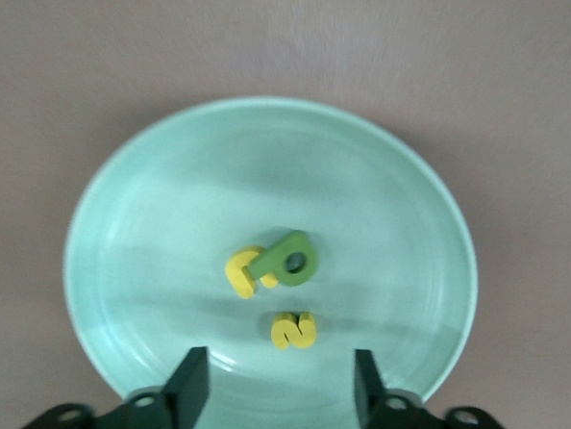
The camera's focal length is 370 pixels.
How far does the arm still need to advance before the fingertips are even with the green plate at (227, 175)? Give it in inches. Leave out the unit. 1.1
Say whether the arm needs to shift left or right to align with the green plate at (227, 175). left
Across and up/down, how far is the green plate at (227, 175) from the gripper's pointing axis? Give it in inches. left by 1.1; up by 3.3
